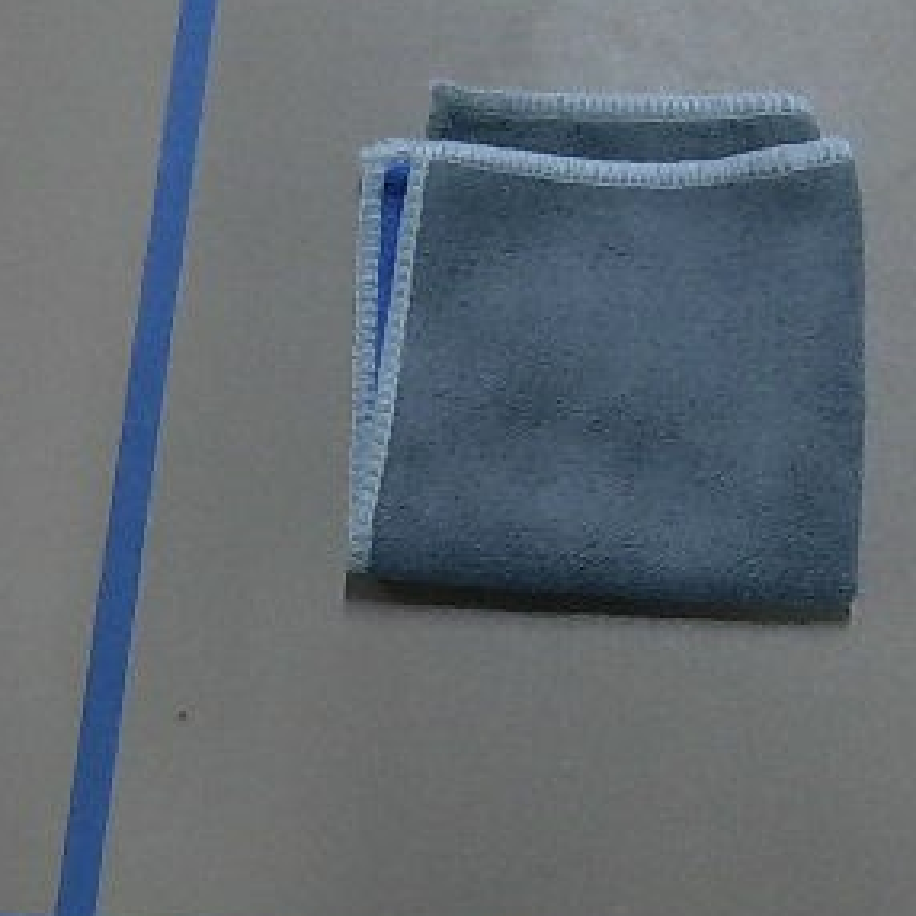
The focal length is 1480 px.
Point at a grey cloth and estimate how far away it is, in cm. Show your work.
Pixel: (610, 347)
Endpoints: (358, 345), (861, 355)
Size in the image = √((861 − 358)² + (355 − 345)²) = 503 px
Actual size ≈ 12.8 cm
Depth = focal length × actual size / size in the image = 1480 × 12.8 / 503 = 37.7 cm
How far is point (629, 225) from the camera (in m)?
0.384
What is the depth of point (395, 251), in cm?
39.1
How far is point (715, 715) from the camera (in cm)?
36.5
